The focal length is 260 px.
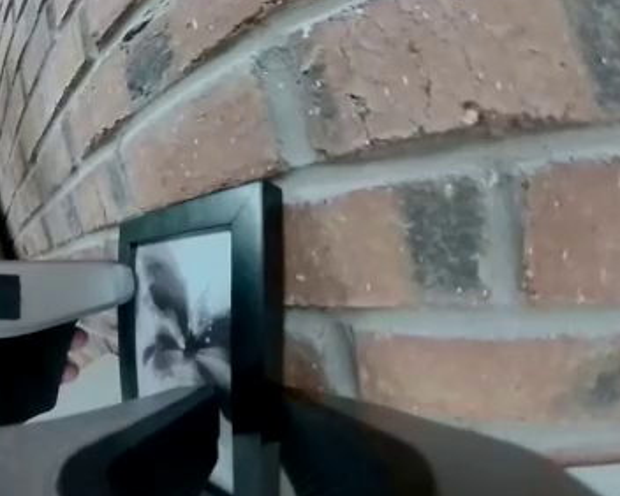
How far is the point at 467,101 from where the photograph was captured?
70 mm

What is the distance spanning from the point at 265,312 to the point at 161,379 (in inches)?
2.70

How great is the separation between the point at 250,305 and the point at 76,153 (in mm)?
193

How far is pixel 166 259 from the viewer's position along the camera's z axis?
0.368 feet

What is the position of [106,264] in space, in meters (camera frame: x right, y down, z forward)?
(-0.097, 0.007, 0.104)

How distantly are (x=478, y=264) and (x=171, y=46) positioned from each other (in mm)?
154

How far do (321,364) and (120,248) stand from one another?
5.11 inches

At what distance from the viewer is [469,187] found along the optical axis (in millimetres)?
78

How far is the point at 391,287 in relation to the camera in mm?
99

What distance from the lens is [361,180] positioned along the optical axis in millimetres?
91

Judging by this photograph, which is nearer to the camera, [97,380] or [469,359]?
[469,359]

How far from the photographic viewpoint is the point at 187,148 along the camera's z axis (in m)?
0.113

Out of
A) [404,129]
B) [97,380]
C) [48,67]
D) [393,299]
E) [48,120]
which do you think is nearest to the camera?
[404,129]

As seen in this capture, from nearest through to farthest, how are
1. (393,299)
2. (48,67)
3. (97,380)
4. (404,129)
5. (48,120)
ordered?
(404,129)
(393,299)
(48,67)
(48,120)
(97,380)

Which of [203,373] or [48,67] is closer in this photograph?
[203,373]

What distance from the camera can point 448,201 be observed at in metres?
0.082

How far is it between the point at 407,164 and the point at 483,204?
27 millimetres

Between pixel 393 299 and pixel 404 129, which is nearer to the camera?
pixel 404 129

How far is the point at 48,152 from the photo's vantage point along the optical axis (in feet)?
0.576

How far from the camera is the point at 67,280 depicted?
8.4 cm

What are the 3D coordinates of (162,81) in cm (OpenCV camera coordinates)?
(-6.8, -8.3, 10.5)

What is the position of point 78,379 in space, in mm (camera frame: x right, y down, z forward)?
(-245, 144, 200)

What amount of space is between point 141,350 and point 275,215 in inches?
3.94
